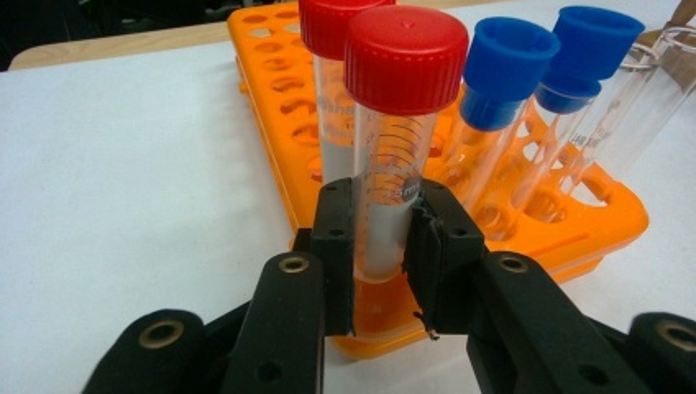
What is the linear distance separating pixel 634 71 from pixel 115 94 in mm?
303

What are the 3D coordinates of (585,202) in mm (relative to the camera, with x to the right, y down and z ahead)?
(90, 2, 134)

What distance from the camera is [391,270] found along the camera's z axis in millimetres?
95

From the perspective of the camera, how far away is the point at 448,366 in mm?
138

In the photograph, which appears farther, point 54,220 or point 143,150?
point 143,150

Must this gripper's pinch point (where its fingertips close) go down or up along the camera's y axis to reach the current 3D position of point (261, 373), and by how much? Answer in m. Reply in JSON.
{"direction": "down", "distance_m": 0.017}

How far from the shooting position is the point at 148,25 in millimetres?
1636

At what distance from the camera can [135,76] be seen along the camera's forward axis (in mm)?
279

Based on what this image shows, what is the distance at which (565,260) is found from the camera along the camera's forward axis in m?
0.121

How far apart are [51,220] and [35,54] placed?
26.3 centimetres

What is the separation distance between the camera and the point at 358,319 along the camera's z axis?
0.310ft

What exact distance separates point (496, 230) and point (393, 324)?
0.053m

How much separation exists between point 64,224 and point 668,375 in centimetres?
23.2

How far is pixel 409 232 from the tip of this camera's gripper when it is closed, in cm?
2.5

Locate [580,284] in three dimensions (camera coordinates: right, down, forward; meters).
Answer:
(0.107, 0.040, 0.163)

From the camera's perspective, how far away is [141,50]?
349mm

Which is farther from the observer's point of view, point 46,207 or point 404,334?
point 46,207

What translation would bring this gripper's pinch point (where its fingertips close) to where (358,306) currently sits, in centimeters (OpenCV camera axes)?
(-0.7, 2.2, -1.8)

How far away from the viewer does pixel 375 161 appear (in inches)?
2.57

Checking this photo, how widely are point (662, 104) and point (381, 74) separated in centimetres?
10.6

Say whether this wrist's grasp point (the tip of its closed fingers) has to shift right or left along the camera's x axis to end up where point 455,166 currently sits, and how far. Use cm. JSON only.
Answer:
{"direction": "right", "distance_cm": 1.7}

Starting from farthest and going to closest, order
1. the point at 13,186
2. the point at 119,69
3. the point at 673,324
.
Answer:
the point at 119,69 > the point at 13,186 > the point at 673,324

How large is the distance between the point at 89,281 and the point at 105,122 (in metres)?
0.128

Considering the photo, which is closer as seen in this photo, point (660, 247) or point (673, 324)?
point (673, 324)

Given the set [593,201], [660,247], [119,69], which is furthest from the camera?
[119,69]

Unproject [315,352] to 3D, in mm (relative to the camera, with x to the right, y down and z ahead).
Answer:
(-5, 22, 51)

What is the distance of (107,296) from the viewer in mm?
155
